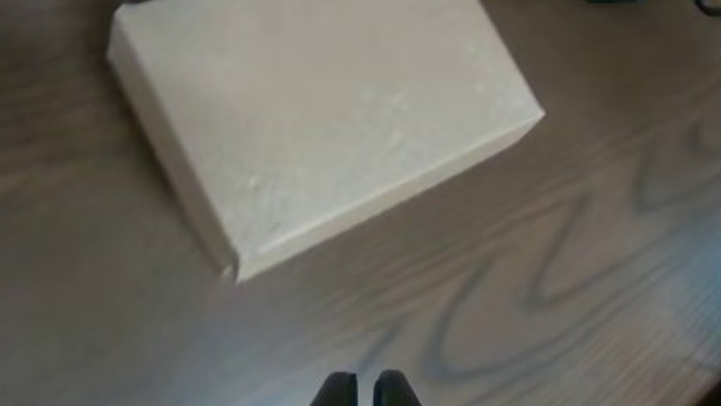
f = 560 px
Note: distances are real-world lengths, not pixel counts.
Q1. Between pixel <286, 324> and pixel <86, 40>, what's the distance?
A1. around 22.4 centimetres

Q2. Give me the depth of pixel <692, 244>.
A2. around 48.3 centimetres

Q3. I want to know how far pixel <720, 245> is from pixel <19, 218>.
A3. around 54.9 centimetres

